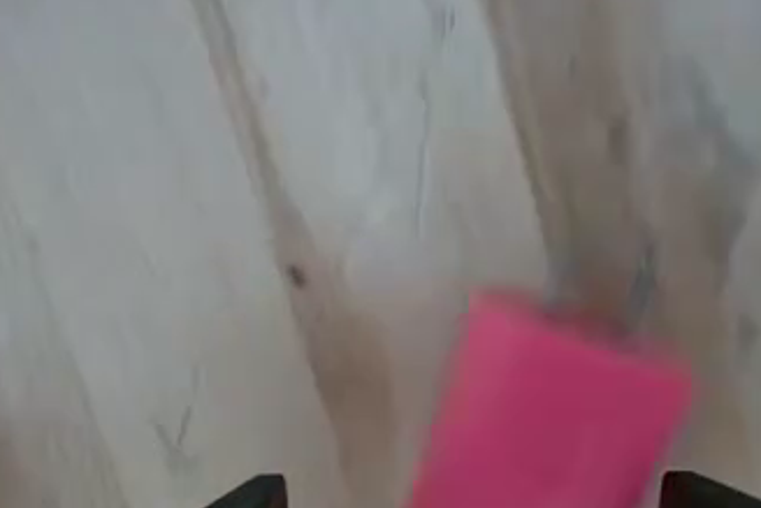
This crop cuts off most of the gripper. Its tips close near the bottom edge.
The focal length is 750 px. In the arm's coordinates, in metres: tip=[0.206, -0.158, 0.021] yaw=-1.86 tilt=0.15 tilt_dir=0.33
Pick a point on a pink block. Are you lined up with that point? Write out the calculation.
Pink block: pixel (541, 444)
Spot straight below the gripper: (470, 469)
Offset right in the picture ~ 0.011 m
Offset up in the picture ~ 0.004 m
Picture right, in the arm's axes = (cos(yaw), sin(yaw)) = (cos(-1.86), sin(-1.86)) = (-0.285, -0.958)
Picture up, in the arm's axes = (-sin(yaw), cos(yaw)) = (0.958, -0.285)
Move = offset right * picture right + offset up * picture up = 0.011 * (-0.285, -0.958) + 0.004 * (0.958, -0.285) = (0.001, -0.012) m
Target = tip + move = (0.206, -0.158) + (0.001, -0.012) = (0.207, -0.170) m
Length of the move = sqrt(0.001**2 + (-0.012)**2) = 0.012 m
Lined up (within 0.02 m)? 0.012 < 0.02, so yes
